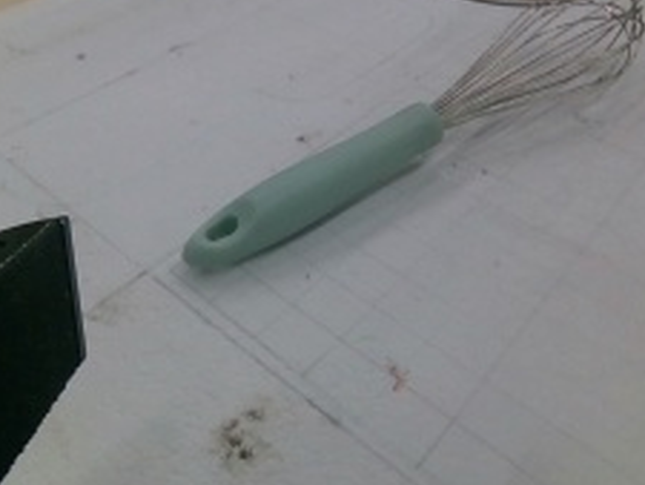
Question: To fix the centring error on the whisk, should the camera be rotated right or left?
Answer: right

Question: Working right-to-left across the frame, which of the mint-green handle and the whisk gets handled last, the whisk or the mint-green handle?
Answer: the mint-green handle

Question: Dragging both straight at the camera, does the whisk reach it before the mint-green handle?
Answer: no

